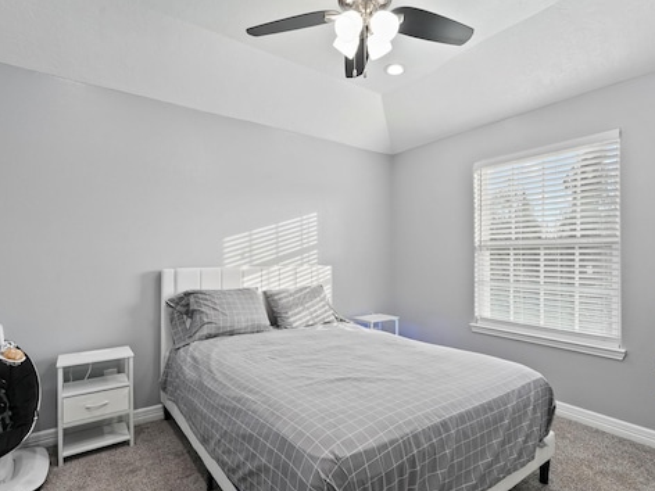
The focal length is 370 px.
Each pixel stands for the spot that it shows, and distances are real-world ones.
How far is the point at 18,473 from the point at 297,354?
5.65ft

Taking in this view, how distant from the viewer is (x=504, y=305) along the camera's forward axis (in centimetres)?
341

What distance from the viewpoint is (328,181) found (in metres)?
4.08

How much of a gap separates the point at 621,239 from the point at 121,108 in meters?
3.88

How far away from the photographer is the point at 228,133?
11.2 ft

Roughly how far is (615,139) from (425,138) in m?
1.79

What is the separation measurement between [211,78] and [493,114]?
8.19 ft

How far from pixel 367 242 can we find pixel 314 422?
3172mm

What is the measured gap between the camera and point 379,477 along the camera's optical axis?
122 centimetres

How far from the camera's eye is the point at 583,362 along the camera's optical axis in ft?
9.16

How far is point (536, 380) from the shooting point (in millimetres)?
1917

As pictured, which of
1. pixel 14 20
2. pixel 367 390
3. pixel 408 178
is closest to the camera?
pixel 367 390

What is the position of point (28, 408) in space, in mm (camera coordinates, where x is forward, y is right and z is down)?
(2120, -1702, 936)

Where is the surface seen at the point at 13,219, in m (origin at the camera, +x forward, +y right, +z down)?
(2.54, -2.09, -0.17)

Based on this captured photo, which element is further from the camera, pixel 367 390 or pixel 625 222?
pixel 625 222

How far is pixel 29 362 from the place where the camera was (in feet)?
7.30

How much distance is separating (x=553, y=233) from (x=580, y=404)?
1.38 metres

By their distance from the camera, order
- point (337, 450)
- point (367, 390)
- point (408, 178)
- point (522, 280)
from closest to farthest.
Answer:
point (337, 450)
point (367, 390)
point (522, 280)
point (408, 178)

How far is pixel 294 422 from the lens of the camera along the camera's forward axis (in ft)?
4.56

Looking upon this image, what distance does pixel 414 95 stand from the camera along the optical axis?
12.0 feet

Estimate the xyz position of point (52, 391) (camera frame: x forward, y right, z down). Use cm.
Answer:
(259, -192, 103)

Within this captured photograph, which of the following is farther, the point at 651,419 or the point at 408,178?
the point at 408,178
